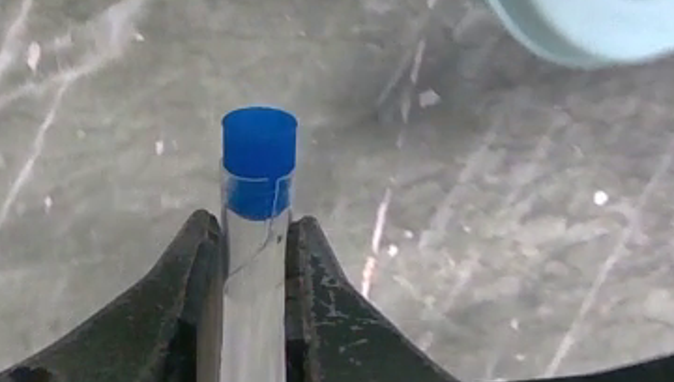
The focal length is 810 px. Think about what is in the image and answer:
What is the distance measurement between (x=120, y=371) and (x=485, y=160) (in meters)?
0.27

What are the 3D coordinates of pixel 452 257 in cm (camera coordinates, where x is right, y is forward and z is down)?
(4.6, 33.5, 2.7)

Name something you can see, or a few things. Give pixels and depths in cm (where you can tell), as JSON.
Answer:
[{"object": "clear test tube", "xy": [257, 315]}, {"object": "blue cap", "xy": [261, 156], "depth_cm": 13.3}]

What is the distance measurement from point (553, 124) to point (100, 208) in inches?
7.51

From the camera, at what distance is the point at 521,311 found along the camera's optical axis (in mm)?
365

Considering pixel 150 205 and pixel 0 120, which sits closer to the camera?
pixel 0 120

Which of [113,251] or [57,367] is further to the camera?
[113,251]

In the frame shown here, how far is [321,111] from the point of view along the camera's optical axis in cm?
28.3

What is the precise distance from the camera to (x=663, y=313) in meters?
0.42

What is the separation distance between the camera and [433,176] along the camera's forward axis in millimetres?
317

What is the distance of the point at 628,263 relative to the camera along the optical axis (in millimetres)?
393

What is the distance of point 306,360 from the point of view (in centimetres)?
8.3

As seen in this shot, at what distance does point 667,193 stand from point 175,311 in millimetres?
346

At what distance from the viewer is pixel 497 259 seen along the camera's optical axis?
0.35 meters

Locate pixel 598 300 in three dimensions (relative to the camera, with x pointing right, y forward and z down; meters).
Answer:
(0.122, 0.389, 0.051)

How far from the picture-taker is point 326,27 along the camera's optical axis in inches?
10.81

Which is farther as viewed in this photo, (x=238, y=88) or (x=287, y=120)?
(x=238, y=88)
